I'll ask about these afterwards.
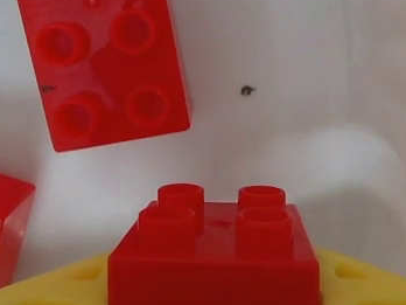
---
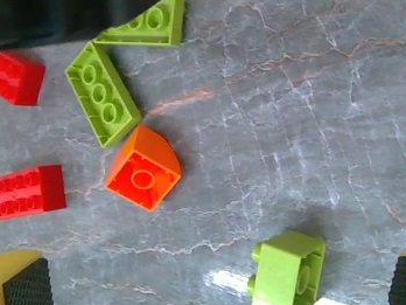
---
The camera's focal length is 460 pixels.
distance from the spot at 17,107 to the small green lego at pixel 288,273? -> Roughly 26cm.
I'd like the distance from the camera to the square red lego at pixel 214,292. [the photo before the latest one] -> The square red lego at pixel 214,292 sits about 7cm away.
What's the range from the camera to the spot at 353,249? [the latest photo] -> About 21cm from the camera.
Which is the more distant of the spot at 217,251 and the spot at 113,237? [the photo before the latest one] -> The spot at 113,237 is farther.
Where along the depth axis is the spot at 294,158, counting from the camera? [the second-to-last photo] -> Estimated at 12cm.
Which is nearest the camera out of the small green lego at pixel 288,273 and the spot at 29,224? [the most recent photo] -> The small green lego at pixel 288,273 is closer to the camera.
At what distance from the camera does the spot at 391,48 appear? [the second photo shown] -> Looks like 20cm.
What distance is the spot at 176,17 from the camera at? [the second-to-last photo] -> Roughly 11cm.
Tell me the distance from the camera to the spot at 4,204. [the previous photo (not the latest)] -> Looks like 11cm.
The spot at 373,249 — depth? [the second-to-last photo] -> Its depth is about 13cm.
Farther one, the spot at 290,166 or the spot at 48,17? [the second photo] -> The spot at 290,166 is more distant.
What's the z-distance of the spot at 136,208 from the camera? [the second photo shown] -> It's 29cm away.
